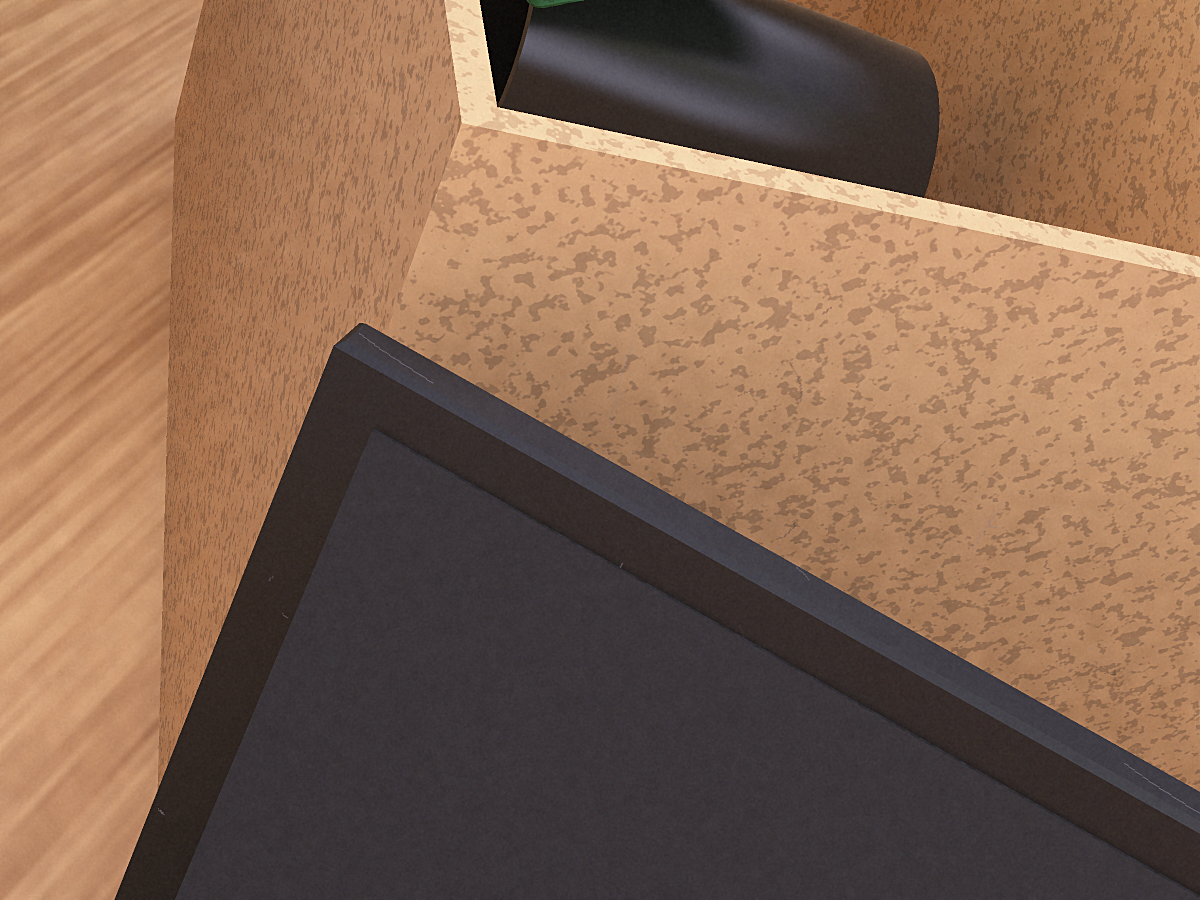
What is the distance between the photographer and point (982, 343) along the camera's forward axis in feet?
1.020

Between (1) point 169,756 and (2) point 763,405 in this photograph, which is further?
(1) point 169,756

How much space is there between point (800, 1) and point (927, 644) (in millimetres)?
394

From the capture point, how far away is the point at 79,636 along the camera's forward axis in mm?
464

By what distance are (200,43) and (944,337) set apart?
1.104 ft

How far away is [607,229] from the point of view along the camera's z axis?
0.934 ft

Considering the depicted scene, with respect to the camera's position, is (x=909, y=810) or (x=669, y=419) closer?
(x=909, y=810)

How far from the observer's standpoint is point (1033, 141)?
509mm

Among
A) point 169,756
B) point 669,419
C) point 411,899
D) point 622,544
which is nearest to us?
point 622,544

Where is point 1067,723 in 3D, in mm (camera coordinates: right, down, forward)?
(59, 34, 251)

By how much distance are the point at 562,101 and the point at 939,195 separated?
0.140 meters

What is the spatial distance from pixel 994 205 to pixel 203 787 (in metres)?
0.302

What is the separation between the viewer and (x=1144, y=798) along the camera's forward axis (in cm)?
24.6

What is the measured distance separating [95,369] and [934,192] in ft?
0.768

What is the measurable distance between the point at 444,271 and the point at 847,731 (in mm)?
88

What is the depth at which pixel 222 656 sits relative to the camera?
0.930 ft

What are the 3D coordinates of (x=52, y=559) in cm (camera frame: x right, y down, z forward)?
(-13.1, 2.6, 47.8)

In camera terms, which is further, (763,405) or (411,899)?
(763,405)

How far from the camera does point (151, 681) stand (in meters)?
0.462

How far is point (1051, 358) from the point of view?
0.315 m

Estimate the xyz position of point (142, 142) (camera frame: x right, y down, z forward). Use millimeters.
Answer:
(-138, -93, 604)

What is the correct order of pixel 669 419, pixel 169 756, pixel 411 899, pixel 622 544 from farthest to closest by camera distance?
pixel 169 756 → pixel 669 419 → pixel 411 899 → pixel 622 544

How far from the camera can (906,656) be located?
249mm
